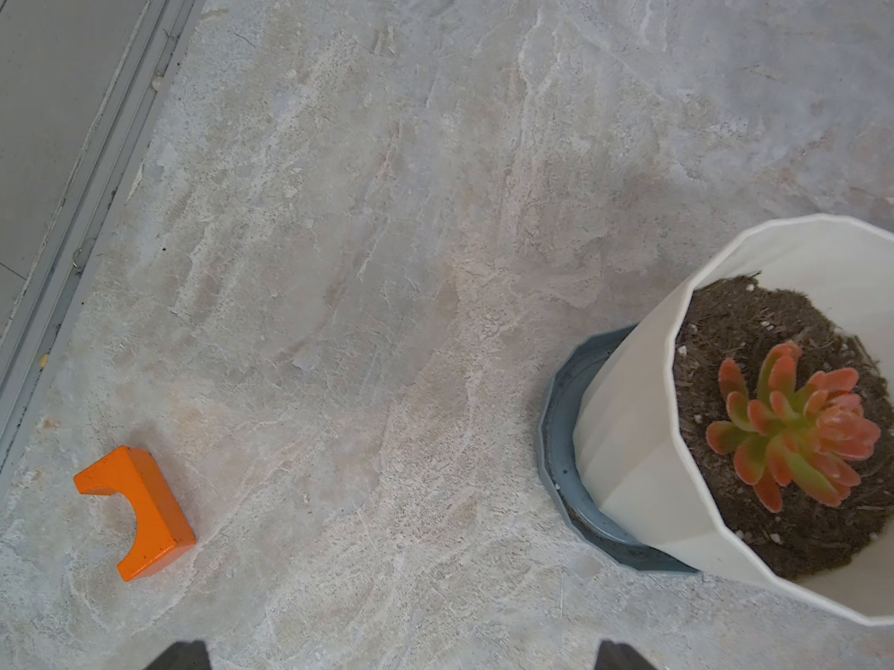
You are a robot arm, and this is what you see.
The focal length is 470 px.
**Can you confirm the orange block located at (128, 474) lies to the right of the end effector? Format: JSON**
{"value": false}

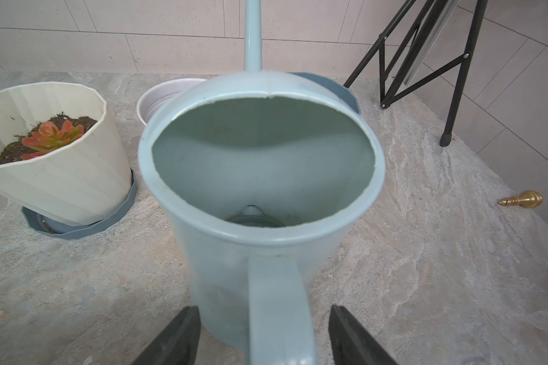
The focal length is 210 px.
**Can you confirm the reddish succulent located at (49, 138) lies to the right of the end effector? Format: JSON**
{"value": false}

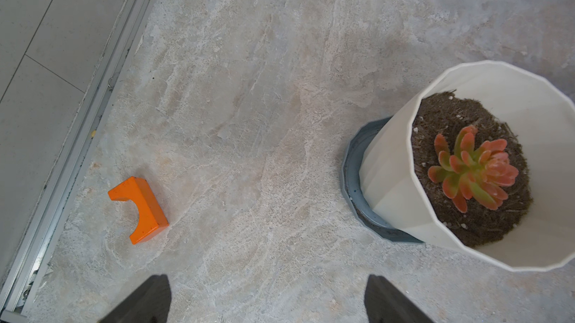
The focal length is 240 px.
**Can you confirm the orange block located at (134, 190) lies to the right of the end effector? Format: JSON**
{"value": false}

